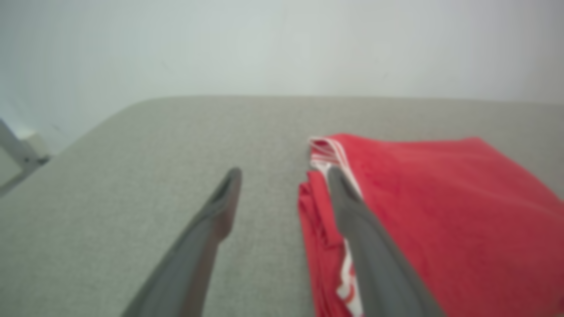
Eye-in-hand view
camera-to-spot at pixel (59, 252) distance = 16.8 centimeters
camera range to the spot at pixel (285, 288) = 14.9 centimeters
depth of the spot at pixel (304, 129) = 29.8 centimeters
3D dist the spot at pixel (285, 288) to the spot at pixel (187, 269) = 10.8 centimeters
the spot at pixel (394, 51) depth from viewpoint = 52.6 centimeters
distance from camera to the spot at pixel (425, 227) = 16.5 centimeters
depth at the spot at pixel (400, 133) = 28.6 centimeters
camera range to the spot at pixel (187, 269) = 6.1 centimeters
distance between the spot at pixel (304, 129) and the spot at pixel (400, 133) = 12.9 centimeters
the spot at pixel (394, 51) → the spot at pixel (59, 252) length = 69.2 centimeters
